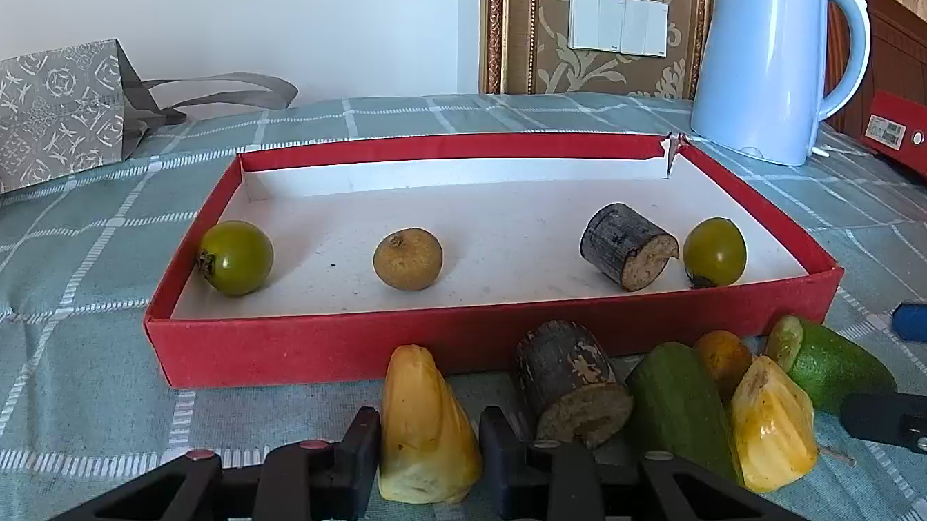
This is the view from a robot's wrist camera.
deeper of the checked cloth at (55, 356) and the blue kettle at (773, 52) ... the blue kettle
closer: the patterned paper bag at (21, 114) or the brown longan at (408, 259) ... the brown longan
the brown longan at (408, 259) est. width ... 0.030 m
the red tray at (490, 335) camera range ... 0.181 m
